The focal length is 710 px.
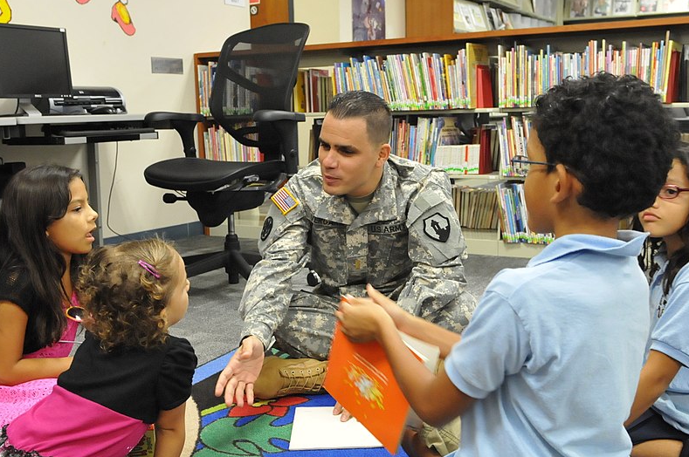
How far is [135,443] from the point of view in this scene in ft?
4.47

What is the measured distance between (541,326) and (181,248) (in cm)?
368

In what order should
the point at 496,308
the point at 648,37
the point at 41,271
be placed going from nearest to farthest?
the point at 496,308 → the point at 41,271 → the point at 648,37

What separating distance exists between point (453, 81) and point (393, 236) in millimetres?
1982

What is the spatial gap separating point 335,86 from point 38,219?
2.73 metres

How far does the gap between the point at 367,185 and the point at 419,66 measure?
208cm

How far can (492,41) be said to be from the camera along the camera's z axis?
3.86m

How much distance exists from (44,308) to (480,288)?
78.4 inches

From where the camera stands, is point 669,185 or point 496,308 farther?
point 669,185

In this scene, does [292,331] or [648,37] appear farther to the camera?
[648,37]

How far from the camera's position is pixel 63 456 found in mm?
1254

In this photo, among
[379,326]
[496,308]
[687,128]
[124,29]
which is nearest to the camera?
[496,308]

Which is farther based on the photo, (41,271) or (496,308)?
(41,271)

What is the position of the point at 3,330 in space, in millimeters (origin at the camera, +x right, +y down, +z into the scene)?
(-730, 219, 1528)

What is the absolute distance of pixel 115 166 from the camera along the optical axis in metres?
4.19

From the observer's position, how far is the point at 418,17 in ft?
20.8

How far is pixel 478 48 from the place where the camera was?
12.4 ft

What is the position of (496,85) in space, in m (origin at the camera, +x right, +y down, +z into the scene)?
(0.81, -0.77, 3.82)

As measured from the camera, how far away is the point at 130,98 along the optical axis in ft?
13.9

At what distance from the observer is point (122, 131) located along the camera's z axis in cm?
343

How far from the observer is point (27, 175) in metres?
1.66

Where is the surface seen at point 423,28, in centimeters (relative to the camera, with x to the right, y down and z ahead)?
(70, -177, 631)

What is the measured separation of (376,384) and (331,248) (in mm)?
1030
